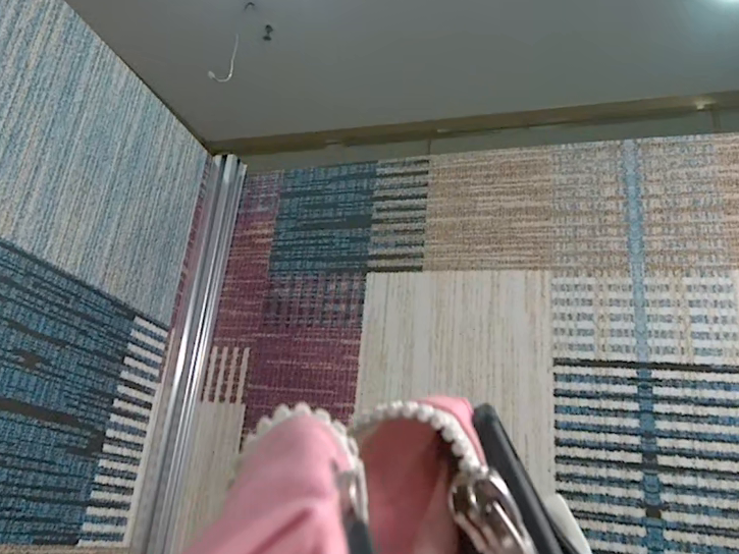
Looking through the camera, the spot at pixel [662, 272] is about 67.8 cm away.
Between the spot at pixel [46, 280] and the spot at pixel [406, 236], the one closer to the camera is the spot at pixel [46, 280].
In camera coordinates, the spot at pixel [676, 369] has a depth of 65.3 cm.
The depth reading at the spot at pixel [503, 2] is 214.4 cm.
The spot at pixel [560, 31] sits 224.0 cm from the camera.
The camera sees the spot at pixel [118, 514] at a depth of 73.3 cm.
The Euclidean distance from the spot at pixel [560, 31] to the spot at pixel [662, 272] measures 177.7 cm.
